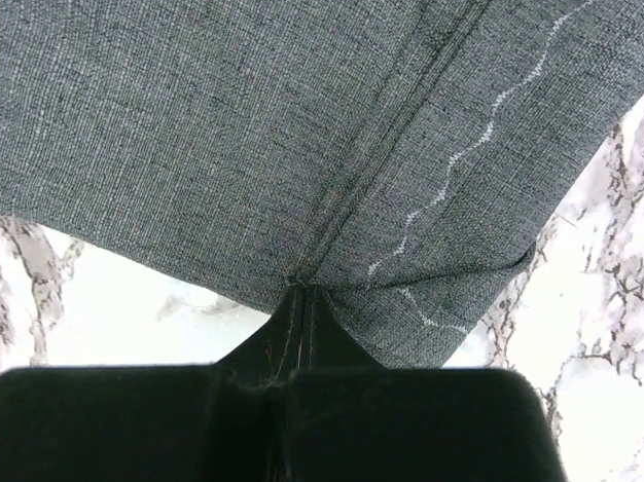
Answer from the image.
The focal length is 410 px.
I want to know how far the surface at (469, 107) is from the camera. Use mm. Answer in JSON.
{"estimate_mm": 124}
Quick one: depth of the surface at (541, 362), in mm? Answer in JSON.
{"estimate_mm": 171}
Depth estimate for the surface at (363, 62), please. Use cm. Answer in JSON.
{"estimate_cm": 12.3}
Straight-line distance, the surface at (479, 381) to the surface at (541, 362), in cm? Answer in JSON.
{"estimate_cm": 16.6}
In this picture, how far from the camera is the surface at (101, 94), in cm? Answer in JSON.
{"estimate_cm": 12.4}
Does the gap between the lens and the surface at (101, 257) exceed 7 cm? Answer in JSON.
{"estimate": true}
